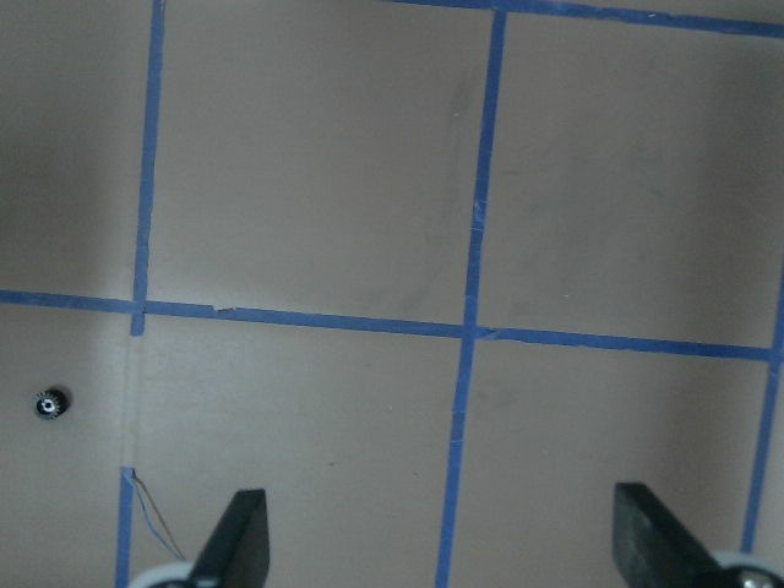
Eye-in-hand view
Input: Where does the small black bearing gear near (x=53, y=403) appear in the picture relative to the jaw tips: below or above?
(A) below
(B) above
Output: B
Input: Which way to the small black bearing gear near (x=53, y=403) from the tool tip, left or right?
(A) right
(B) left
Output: B
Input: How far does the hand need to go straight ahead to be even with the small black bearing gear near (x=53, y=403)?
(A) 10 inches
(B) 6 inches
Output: A
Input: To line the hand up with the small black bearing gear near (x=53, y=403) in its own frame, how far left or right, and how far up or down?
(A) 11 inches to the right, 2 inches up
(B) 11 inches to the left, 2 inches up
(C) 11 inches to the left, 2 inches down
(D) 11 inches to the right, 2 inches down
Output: C
